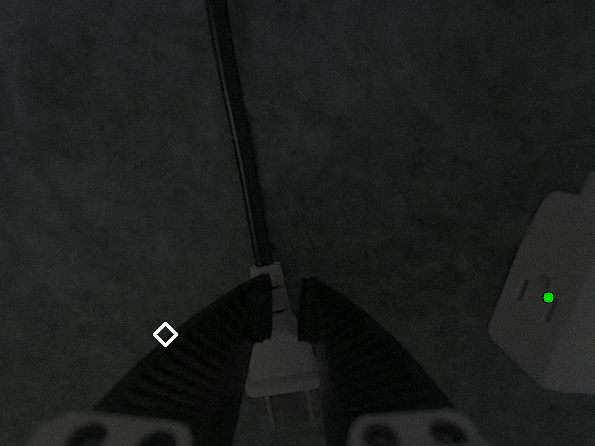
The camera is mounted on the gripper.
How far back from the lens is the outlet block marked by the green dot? 113 millimeters
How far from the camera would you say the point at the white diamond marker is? 133 millimeters
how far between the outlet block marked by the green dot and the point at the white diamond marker 112 millimeters
